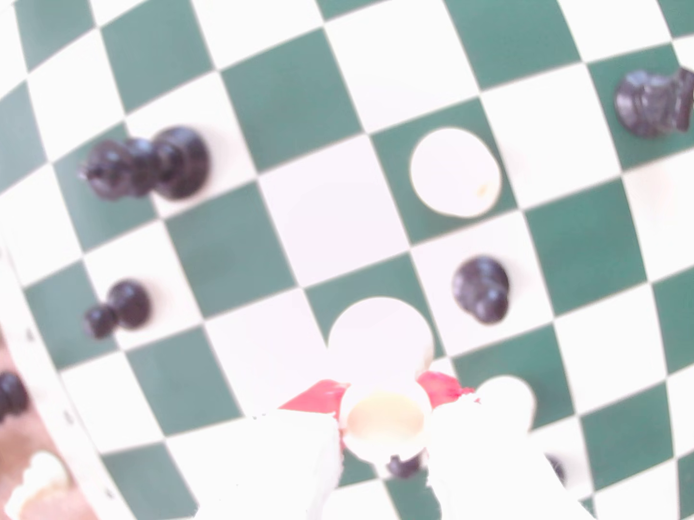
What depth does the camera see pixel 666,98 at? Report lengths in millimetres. Close to 143 mm.
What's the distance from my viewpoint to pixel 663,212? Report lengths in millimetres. That's 174 mm.
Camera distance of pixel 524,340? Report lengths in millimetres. Around 188 mm.
